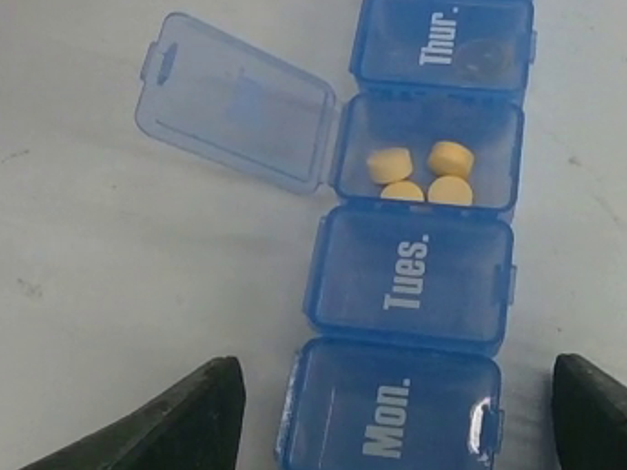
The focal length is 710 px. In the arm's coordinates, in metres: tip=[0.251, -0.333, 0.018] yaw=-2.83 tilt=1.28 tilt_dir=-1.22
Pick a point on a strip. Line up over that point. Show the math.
Strip: at (423, 272)
Spot straight below the gripper: (395, 371)
Offset right in the image: about 0.007 m
Offset up in the image: about 0.013 m
Image right, in the arm's axes = (cos(yaw), sin(yaw)) = (cos(-2.83), sin(-2.83)) = (-0.952, -0.307)
Image up, in the arm's axes = (-sin(yaw), cos(yaw)) = (0.307, -0.952)
Move = offset right * image right + offset up * image up = 0.007 * (-0.952, -0.307) + 0.013 * (0.307, -0.952) = (-0.003, -0.015) m
New position = tip + move = (0.251, -0.333) + (-0.003, -0.015) = (0.248, -0.348) m
Distance to move = sqrt((-0.003)^2 + (-0.015)^2) = 0.015 m
Lined up before the move (within 0.02 m)? 0.015 < 0.02, so yes
